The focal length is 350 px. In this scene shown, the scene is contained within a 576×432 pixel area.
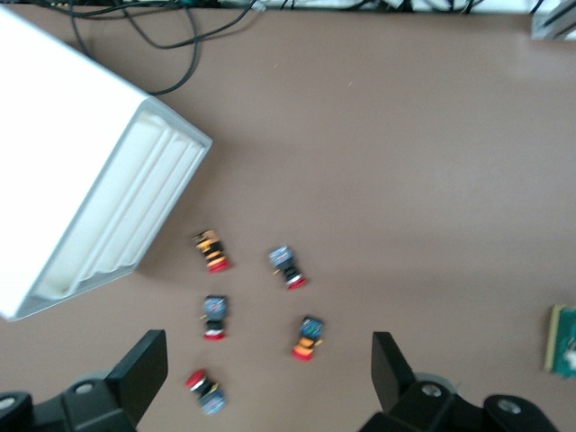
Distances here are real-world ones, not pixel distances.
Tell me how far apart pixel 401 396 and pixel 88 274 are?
500 millimetres

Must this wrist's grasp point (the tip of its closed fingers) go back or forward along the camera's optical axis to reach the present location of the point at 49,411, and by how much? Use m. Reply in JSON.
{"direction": "back", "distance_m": 0.063}

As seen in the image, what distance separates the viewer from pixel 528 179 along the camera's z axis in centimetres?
63.6

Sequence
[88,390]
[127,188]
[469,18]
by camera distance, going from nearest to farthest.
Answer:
[88,390] < [127,188] < [469,18]

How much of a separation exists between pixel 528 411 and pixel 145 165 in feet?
1.50

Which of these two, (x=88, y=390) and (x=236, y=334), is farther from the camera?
(x=236, y=334)

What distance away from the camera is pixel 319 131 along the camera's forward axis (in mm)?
635

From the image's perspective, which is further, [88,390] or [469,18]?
[469,18]

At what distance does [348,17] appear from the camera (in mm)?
624

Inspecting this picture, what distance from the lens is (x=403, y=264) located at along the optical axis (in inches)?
25.43

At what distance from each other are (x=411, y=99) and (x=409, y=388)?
61.4cm

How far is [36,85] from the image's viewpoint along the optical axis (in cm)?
35.6

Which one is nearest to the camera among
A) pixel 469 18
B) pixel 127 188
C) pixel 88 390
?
pixel 88 390

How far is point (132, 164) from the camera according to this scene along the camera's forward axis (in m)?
0.42

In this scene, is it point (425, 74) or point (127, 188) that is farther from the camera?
point (425, 74)

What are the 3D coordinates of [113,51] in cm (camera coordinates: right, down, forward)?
(-32.3, -30.7, 63.0)

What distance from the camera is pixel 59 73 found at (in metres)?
0.35

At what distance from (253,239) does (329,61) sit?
13.87 inches

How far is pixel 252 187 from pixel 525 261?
20.66 inches

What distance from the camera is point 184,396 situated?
2.171 feet

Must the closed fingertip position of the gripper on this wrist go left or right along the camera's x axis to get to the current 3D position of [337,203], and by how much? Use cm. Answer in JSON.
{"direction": "right", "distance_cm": 9.5}

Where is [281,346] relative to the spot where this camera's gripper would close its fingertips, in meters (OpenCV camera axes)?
(-0.008, 0.175, 0.491)

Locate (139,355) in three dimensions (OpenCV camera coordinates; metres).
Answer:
(-0.055, 0.049, 0.126)

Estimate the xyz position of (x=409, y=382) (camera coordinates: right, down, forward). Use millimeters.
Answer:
(39, 54, 114)

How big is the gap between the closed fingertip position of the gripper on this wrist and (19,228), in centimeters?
34.4

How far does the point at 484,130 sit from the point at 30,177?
693mm

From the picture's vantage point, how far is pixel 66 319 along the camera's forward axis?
657 mm
